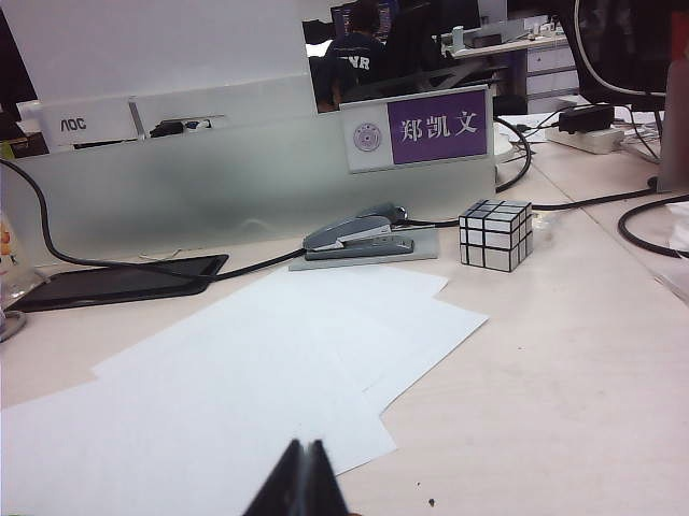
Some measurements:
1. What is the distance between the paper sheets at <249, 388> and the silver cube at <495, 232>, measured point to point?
287mm
